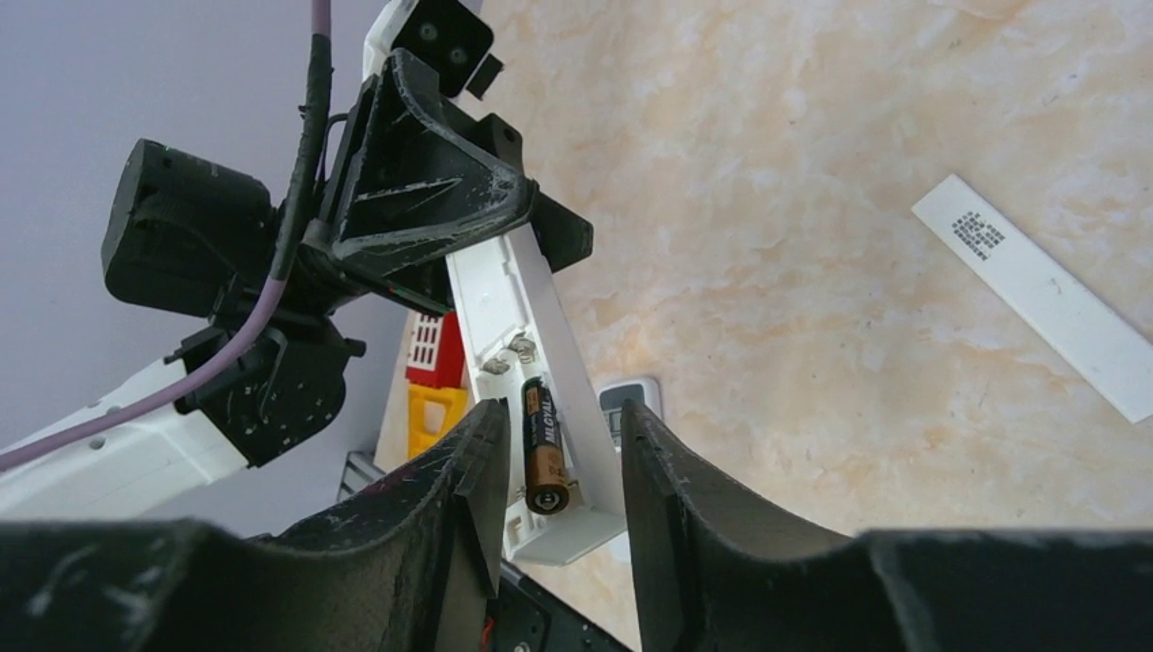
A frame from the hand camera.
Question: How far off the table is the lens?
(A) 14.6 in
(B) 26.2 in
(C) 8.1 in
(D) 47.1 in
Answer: A

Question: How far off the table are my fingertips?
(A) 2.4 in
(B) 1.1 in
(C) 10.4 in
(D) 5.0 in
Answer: C

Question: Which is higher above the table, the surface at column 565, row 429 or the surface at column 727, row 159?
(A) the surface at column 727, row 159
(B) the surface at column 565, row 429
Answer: B

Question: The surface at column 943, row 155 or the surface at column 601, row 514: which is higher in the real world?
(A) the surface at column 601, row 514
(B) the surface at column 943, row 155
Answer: A

